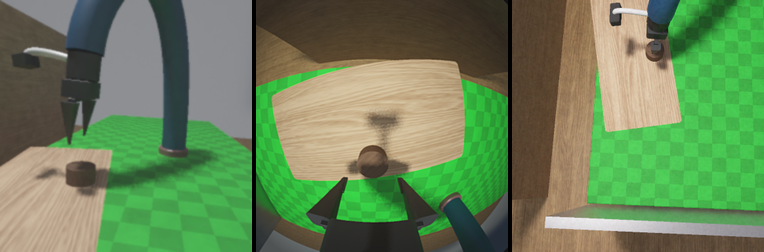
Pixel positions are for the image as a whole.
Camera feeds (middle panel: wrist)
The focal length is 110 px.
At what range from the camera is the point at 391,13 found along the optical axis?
0.991 feet

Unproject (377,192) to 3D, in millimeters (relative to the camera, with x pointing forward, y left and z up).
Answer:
(258, 10, -172)

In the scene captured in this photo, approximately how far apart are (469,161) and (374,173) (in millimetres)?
293

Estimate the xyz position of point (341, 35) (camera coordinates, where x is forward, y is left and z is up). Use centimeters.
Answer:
(45.4, 20.8, 49.7)

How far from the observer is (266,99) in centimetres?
19.0

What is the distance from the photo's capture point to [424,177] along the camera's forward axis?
25.8cm

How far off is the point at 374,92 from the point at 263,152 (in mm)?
400

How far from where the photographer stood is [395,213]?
28.1 cm

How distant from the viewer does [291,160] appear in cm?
22.7

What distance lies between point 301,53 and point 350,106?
45.22 inches

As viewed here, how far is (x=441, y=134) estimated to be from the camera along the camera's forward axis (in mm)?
238

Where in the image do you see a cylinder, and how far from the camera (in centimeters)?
(372, 161), 20.3 centimeters

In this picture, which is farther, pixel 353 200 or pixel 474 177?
pixel 474 177

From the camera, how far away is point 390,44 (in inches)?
23.30

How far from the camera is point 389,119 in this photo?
0.223 meters

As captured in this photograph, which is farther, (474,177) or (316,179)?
(474,177)

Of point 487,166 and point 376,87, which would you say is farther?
point 487,166

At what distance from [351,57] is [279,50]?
0.994 metres
